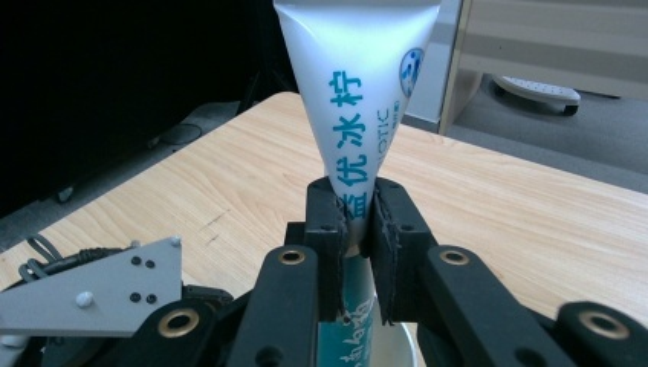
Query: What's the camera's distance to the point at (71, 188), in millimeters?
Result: Maybe 1323 mm.
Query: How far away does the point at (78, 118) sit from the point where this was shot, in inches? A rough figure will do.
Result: About 49 in from the camera.
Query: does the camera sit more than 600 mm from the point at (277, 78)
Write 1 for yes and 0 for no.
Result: 1
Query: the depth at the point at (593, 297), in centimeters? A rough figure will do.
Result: The point at (593, 297) sits about 27 cm away.
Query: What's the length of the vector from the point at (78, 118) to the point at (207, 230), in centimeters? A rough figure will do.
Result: 123 cm
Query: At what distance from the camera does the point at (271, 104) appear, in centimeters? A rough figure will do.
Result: Approximately 56 cm.
